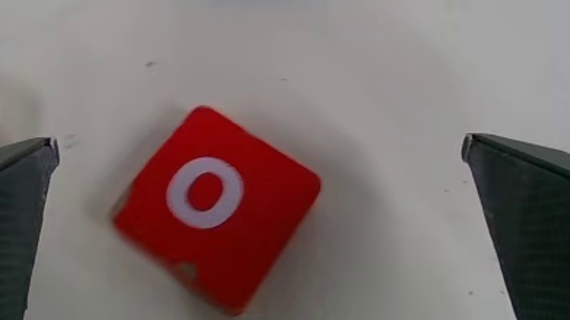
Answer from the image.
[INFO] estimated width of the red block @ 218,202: 3.4cm.
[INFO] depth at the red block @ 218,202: 12.1cm.
